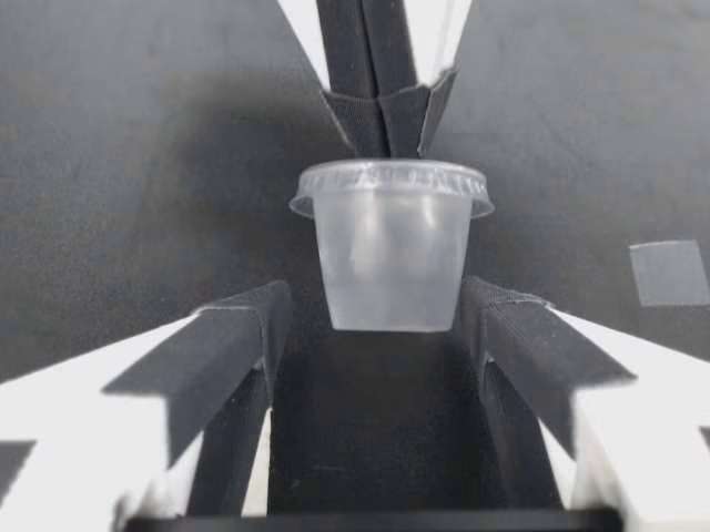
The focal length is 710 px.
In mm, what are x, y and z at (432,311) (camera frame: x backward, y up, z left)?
(-140, -10, -11)

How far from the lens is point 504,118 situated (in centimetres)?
19.8

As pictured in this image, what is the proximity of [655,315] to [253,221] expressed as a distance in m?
0.104

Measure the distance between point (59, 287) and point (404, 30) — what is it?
0.106 m

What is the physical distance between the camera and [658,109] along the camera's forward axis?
0.201m

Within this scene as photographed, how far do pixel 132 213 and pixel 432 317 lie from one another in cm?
8.9

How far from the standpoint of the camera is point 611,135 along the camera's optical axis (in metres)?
0.197

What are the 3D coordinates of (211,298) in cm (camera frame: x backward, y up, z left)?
(-17.4, -0.9, 4.1)

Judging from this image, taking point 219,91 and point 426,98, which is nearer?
point 426,98

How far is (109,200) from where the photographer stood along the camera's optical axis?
0.604 feet

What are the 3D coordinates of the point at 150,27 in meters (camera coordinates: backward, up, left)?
(-0.208, 0.070, 0.067)

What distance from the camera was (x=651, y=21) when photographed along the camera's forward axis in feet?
0.705

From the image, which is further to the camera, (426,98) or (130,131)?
(130,131)

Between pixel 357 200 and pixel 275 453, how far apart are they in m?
0.063

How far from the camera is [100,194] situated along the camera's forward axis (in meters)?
0.185

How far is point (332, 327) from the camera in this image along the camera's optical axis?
17.2cm

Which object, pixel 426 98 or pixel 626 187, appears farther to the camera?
pixel 626 187

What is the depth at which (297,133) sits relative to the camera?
0.194 metres

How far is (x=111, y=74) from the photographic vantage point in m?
0.201

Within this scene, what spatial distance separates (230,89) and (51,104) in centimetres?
4.9

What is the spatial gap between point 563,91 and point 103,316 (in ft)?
0.454
